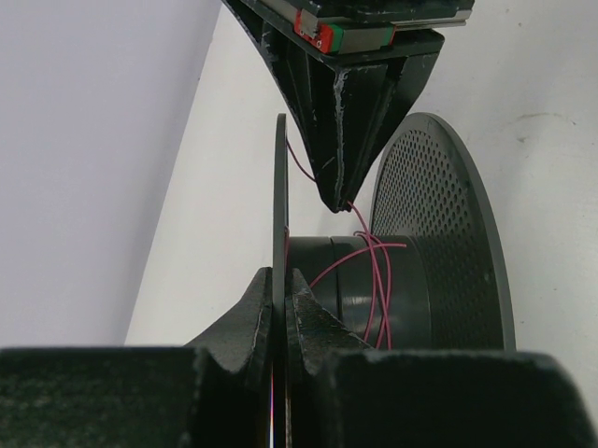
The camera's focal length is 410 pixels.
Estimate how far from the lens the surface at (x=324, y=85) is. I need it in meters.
~0.170 meters
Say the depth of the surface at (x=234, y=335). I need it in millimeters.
~83 millimeters
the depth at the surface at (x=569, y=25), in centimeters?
~26.5 centimeters
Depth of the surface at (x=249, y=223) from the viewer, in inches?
~18.2 inches
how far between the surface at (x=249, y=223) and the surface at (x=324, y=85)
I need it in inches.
~12.1 inches
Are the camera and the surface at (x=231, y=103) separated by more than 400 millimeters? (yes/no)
yes
